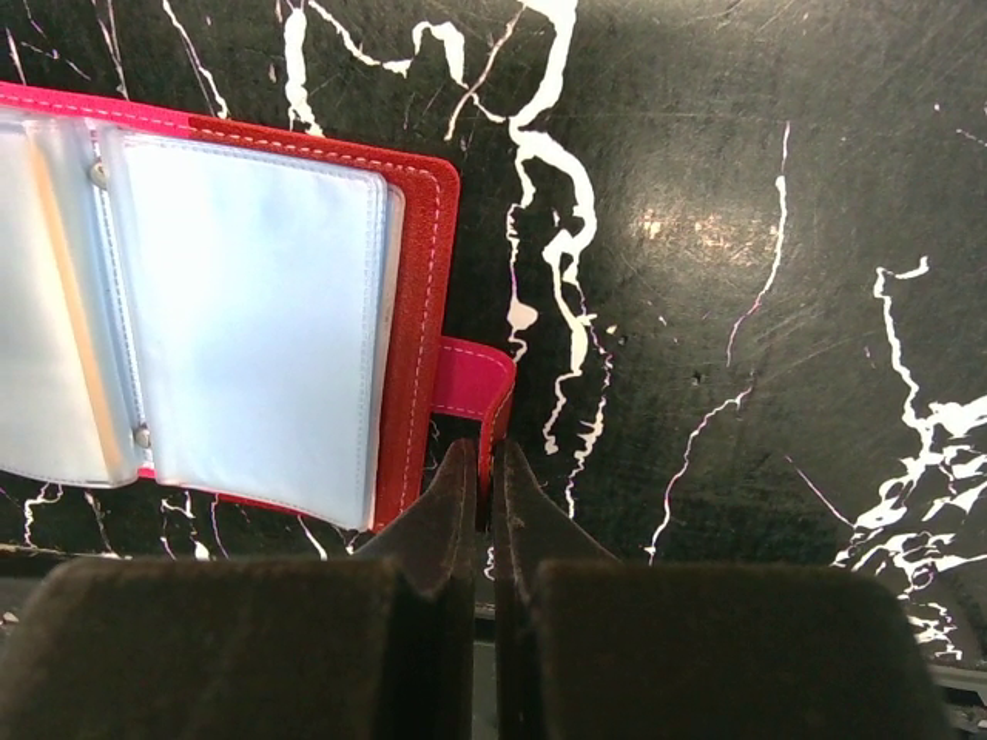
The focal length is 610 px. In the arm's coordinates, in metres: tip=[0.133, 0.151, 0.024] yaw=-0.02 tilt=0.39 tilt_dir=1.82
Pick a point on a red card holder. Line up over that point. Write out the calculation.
Red card holder: at (440, 373)
Where the gripper would land: (493, 432)
Error right in the image ≈ -0.013 m
Error up in the image ≈ 0.019 m
Image right, in the arm's axes = (cos(yaw), sin(yaw)) = (cos(-0.02), sin(-0.02)) = (1.000, -0.020)
Image up, in the arm's axes = (-sin(yaw), cos(yaw)) = (0.020, 1.000)
Move = error right · image right + error up · image up = -0.013 · (1.000, -0.020) + 0.019 · (0.020, 1.000) = (-0.013, 0.019) m
Target = tip + move = (0.133, 0.151) + (-0.013, 0.019) = (0.120, 0.170) m
Distance to move = √((-0.013)² + 0.019²) = 0.023 m
Lined up before moving (within 0.02 m)? 0.023 ≥ 0.02, so no
